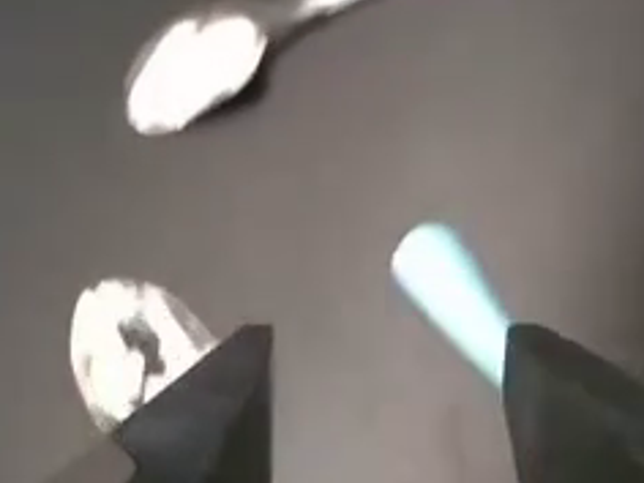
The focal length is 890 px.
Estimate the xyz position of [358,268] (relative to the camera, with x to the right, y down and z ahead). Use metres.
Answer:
(0.010, 0.008, 0.254)

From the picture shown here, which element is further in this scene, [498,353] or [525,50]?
[525,50]

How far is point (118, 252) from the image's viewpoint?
10.37 inches

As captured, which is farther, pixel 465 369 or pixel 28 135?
pixel 28 135

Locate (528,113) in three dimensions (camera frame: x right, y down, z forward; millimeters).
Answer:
(64, -40, 276)

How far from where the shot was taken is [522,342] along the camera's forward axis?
0.101 meters

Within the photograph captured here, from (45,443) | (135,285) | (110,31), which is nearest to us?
(45,443)

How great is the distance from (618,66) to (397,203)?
87 millimetres

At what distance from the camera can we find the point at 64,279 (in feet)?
0.853

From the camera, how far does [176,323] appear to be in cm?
25.0

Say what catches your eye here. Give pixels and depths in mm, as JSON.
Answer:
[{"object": "silver-bowled spoon", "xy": [124, 342], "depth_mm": 247}]

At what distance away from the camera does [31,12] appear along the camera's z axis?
12.42 inches

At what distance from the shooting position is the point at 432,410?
23.2 centimetres

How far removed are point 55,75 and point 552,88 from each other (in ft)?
0.545

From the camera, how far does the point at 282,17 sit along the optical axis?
0.993 ft

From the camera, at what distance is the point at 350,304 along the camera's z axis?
24.9cm

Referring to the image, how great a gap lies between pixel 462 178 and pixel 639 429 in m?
0.194

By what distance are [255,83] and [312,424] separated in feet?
0.386
